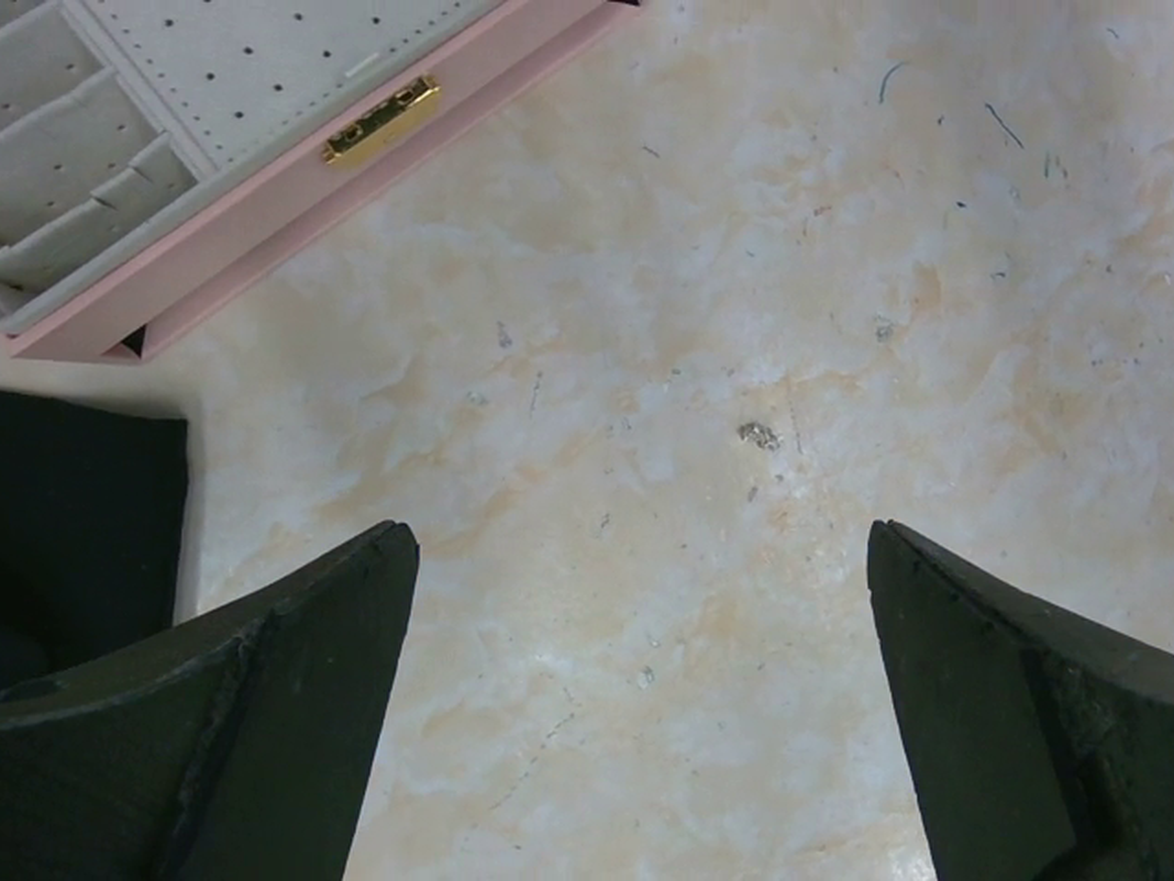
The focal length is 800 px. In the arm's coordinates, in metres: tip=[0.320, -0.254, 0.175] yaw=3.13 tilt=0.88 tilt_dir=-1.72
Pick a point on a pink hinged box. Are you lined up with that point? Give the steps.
Pink hinged box: pixel (109, 147)
Going straight down, the gripper lands at: (575, 489)
Gap right in the picture ≈ -0.134 m
Gap up in the picture ≈ 0.100 m
Picture right, in the arm's axes = (cos(yaw), sin(yaw)) = (cos(3.13), sin(3.13)) = (-1.000, 0.012)
Picture up, in the arm's axes = (-sin(yaw), cos(yaw)) = (-0.012, -1.000)
Move = gap right × picture right + gap up × picture up = -0.134 × (-1.000, 0.012) + 0.100 × (-0.012, -1.000) = (0.133, -0.102) m
New position = tip + move = (0.320, -0.254) + (0.133, -0.102) = (0.453, -0.356) m
Distance to move = √(0.133² + (-0.102)²) = 0.168 m
Lined up (within 0.02 m)? 0.168 ≥ 0.02, so no
